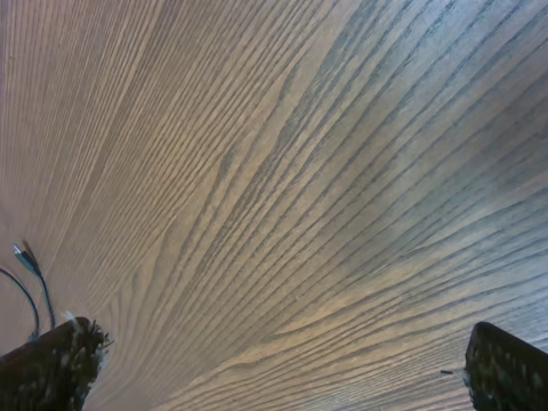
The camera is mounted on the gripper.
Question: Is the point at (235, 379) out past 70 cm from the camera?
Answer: No.

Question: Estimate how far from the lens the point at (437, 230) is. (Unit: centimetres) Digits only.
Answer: 19.2

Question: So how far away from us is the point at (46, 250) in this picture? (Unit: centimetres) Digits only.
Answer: 45.7

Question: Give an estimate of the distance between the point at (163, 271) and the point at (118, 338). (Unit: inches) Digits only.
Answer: 6.1

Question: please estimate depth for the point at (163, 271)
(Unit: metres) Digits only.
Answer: 0.338

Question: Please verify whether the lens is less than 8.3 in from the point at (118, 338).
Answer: No.

